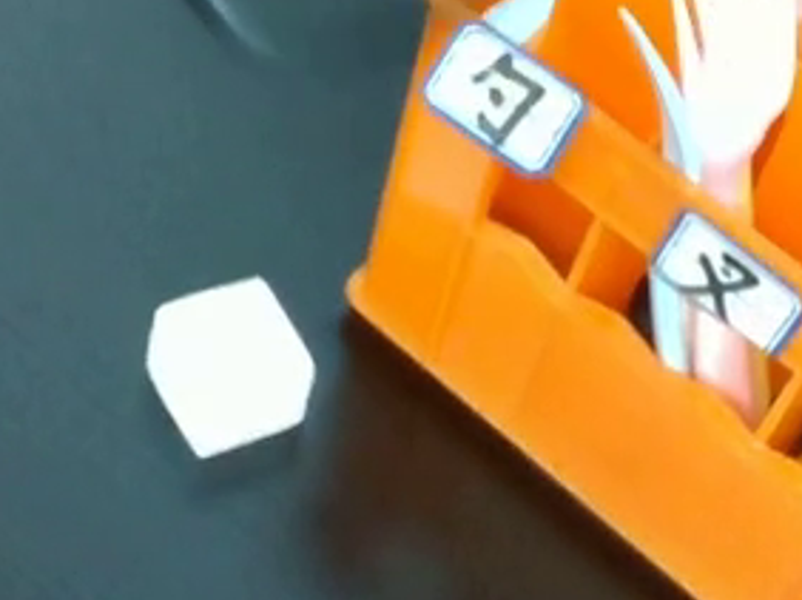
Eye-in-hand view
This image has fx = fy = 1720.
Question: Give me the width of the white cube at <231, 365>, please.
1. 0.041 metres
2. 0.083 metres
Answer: 1

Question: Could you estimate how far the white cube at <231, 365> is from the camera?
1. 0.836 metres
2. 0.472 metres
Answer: 2

